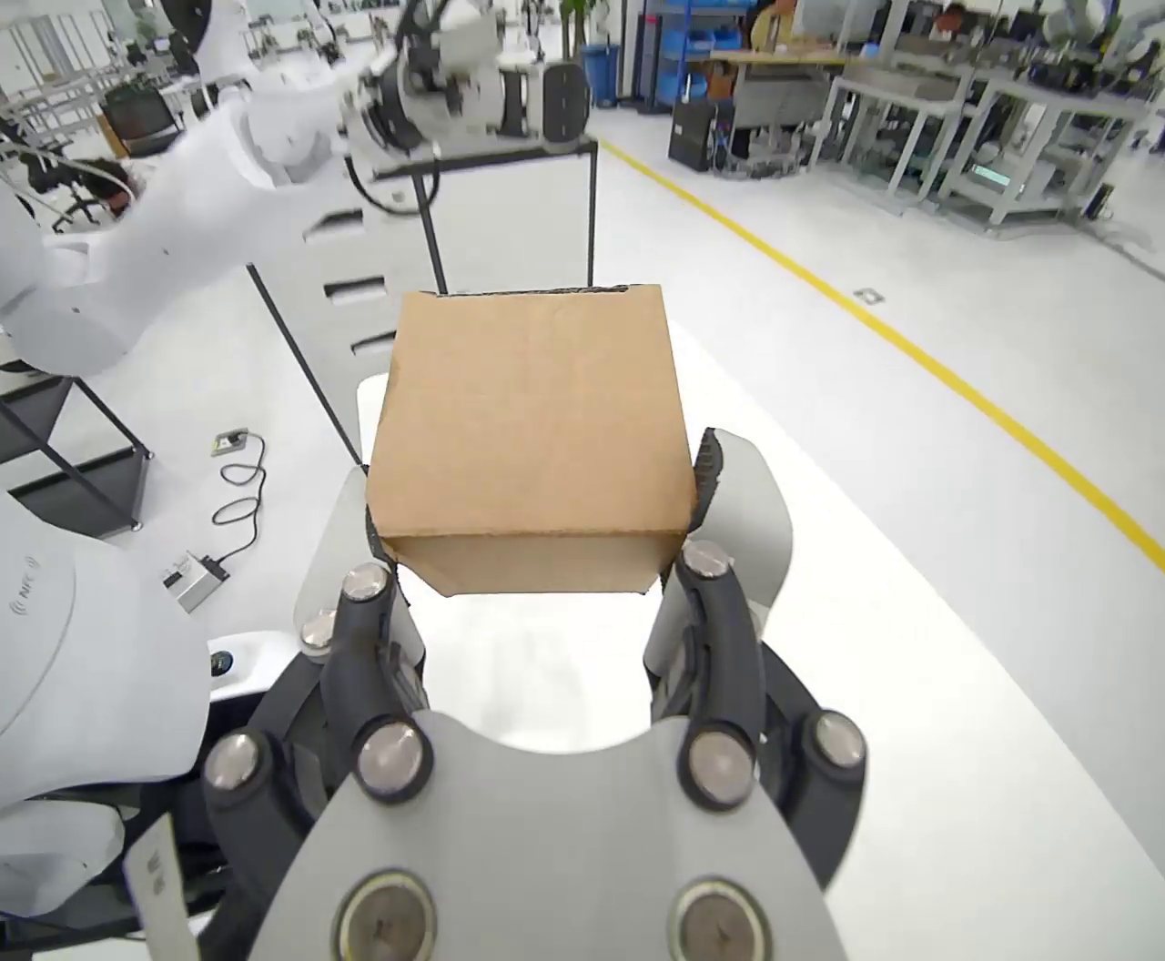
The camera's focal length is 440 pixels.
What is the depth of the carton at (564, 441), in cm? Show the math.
Physical size ≈ 7.8 cm
Edge pixels: (374, 449), (687, 437)
Size in pixels = √((687 − 374)² + (449 − 437)²) = 313 px
Distance = focal length × physical size / size in pixels = 440 × 7.8 / 313 = 11.0 cm
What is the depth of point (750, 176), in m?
3.193
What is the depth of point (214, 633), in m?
1.190
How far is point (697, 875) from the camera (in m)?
0.046
